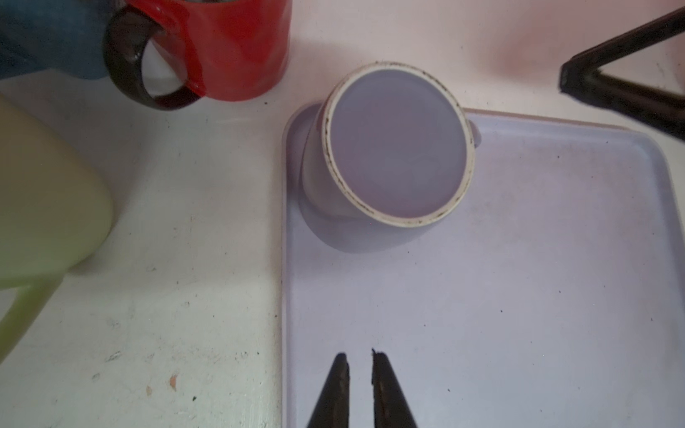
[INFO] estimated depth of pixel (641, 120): 14 cm
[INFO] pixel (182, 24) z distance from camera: 13 cm
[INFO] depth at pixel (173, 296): 18 cm
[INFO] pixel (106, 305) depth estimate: 17 cm
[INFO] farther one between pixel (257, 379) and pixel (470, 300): pixel (470, 300)
